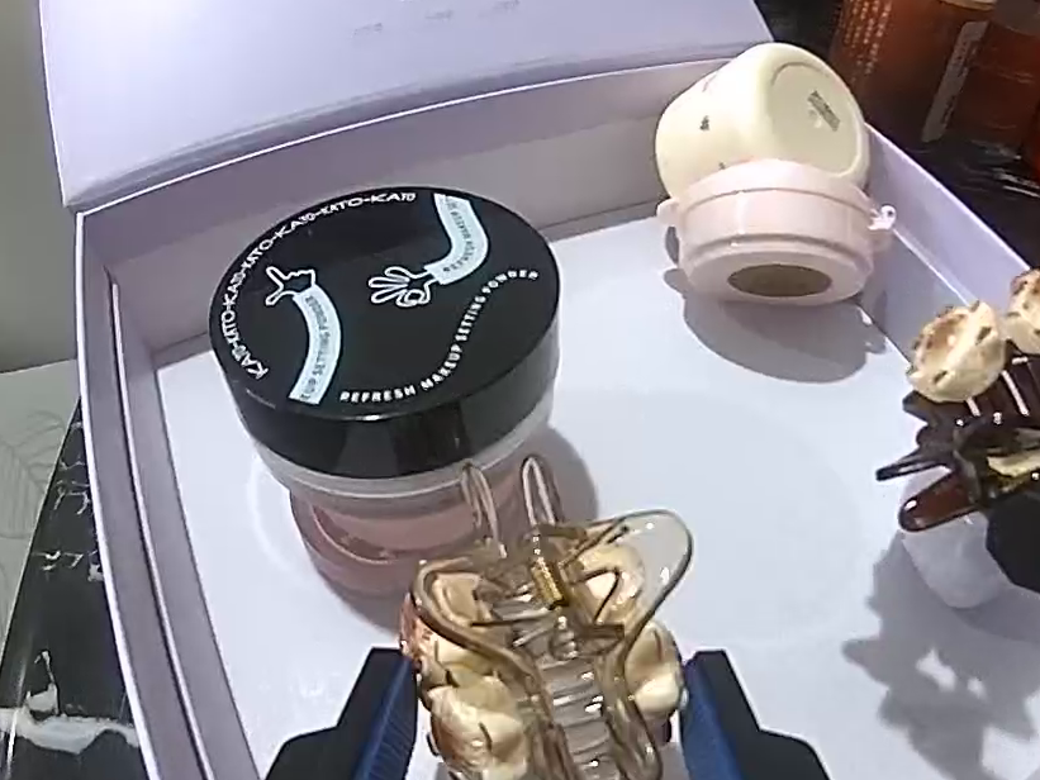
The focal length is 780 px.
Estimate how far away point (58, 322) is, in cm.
58.7
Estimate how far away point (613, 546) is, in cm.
12.8
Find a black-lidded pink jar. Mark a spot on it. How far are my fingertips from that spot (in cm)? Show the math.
Where the fingertips would meet: at (549, 662), depth: about 13.1 cm
Black-lidded pink jar: at (386, 331), depth: about 13.5 cm
Forward = object depth - fingertip depth = 13.5 - 13.1 = 0.4 cm
Right of the fingertips: about -2.9 cm
Down from the fingertips: about -5.8 cm
Total distance = sqrt(forward^2 + right^2 + down^2) = sqrt(0.4^2 + (-2.9)^2 + (-5.8)^2) = 6.5 cm
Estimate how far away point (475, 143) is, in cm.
21.3
